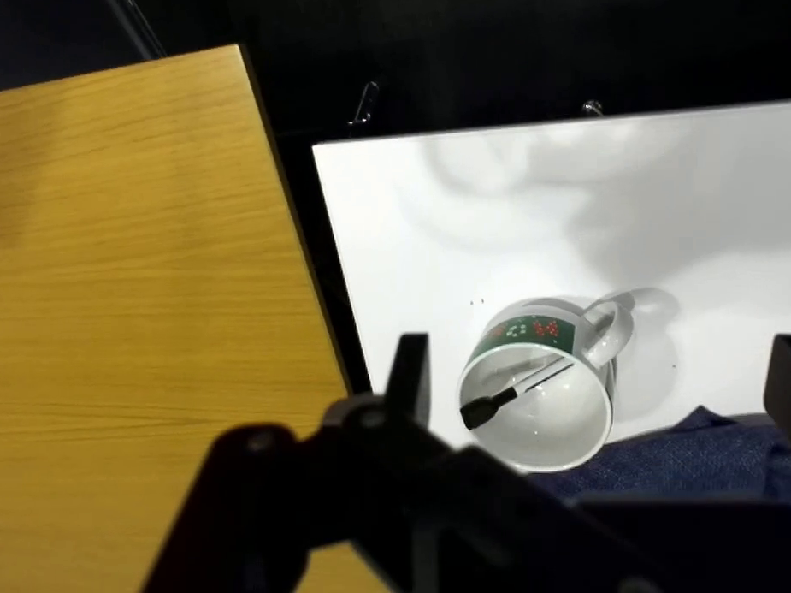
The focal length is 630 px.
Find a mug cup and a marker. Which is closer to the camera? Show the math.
Mug cup: at (557, 417), depth ≈ 52.9 cm
Marker: at (484, 411), depth ≈ 48.1 cm
Compare the depths: 48.1 < 52.9
Closer: marker
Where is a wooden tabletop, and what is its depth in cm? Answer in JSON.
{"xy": [122, 259], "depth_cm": 60.7}
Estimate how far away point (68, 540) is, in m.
0.84
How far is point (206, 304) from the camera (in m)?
0.61
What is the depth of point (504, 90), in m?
1.29
